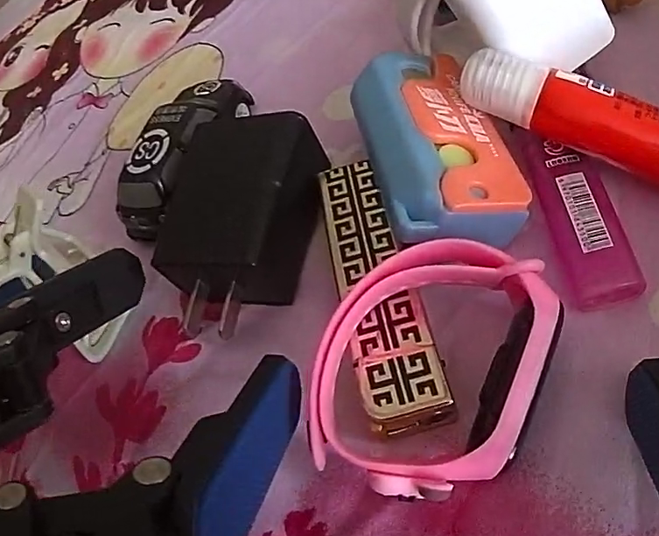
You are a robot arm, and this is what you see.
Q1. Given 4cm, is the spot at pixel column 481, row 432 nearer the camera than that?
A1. no

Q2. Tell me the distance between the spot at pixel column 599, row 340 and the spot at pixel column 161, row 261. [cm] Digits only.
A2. 11.3

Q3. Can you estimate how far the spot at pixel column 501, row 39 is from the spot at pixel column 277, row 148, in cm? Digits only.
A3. 7.0

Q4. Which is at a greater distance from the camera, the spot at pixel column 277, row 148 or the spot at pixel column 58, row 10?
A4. spot at pixel column 58, row 10

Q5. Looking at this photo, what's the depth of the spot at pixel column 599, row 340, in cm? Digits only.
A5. 11.6

